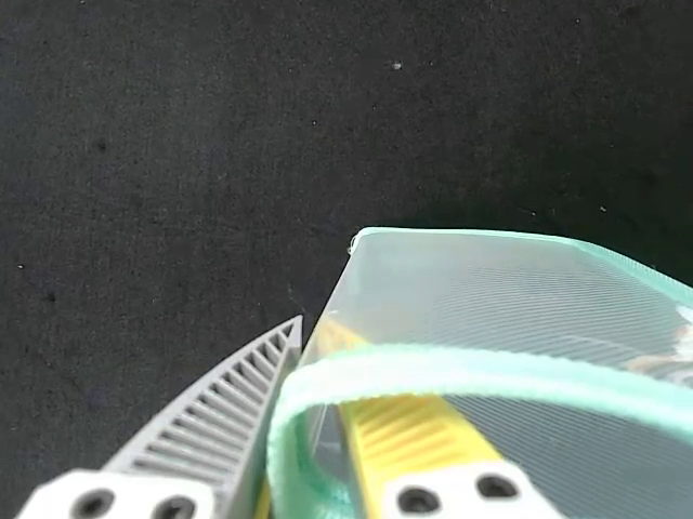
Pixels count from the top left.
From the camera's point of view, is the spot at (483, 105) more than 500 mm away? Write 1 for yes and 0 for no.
0
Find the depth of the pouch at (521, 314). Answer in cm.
19.9
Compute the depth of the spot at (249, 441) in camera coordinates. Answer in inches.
3.4
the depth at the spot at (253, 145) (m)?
0.224
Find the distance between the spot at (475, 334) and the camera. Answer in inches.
7.8
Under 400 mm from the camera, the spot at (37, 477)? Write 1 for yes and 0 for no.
1
